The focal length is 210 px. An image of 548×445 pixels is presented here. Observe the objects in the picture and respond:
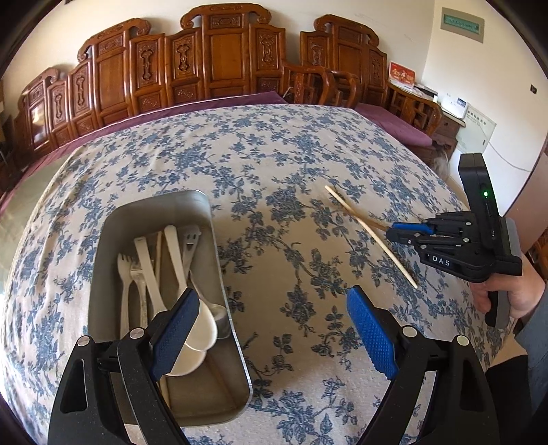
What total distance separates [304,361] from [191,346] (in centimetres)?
9.5

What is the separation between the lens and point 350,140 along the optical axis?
0.440 metres

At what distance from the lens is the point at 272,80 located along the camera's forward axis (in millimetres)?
1018

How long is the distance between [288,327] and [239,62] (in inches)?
51.23

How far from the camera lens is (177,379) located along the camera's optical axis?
135 millimetres

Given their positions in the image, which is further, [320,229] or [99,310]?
[320,229]

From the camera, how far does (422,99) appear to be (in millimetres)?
880

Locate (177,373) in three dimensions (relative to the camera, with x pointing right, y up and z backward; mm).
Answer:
(-70, -102, -116)

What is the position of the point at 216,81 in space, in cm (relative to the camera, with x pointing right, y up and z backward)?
(-32.7, 86.2, -94.1)

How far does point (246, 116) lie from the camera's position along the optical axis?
0.490 meters

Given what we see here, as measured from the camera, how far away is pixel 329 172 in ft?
1.110

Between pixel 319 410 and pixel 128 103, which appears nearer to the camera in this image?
pixel 319 410

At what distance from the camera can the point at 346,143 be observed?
16.73 inches

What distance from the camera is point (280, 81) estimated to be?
3.373ft

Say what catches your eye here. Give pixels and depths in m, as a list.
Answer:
- metal tray (113,219): 0.180 m
- pale chopstick (370,233): 0.254 m

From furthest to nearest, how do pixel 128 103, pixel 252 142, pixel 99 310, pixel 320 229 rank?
pixel 128 103 → pixel 252 142 → pixel 320 229 → pixel 99 310

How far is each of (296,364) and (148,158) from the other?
421 mm

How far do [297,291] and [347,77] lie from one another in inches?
35.06
